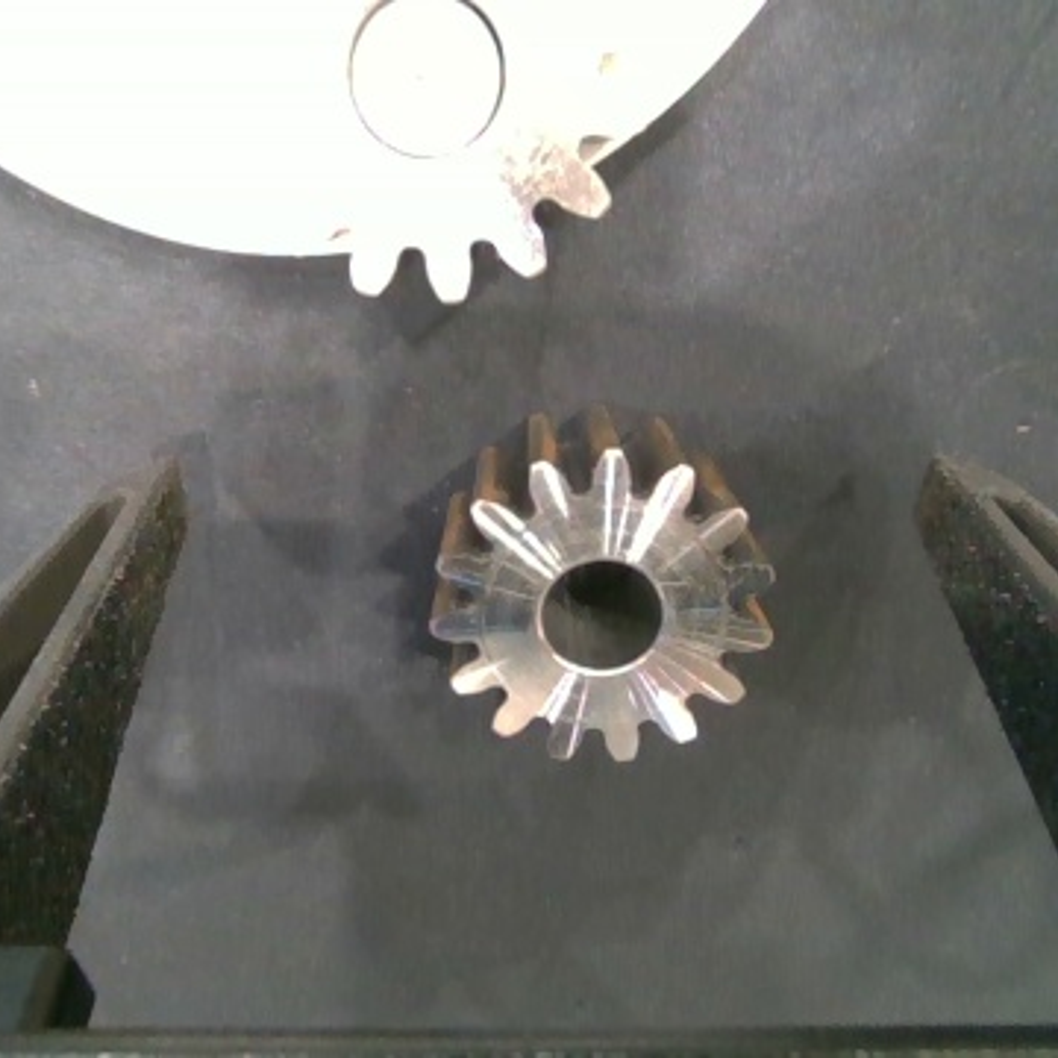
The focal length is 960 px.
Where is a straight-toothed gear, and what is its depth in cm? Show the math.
Pixel: (598, 612)
Edge pixels: (440, 576), (757, 591)
Apparent size = sqrt((757 - 440)^2 + (591 - 576)^2) = 317 px
Physical size: about 3.9 cm
Depth = focal length * physical size / apparent size = 960 * 3.9 / 317 = 11.8 cm
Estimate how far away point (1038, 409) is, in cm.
13.1
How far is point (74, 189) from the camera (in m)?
0.12
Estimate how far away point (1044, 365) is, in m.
0.13
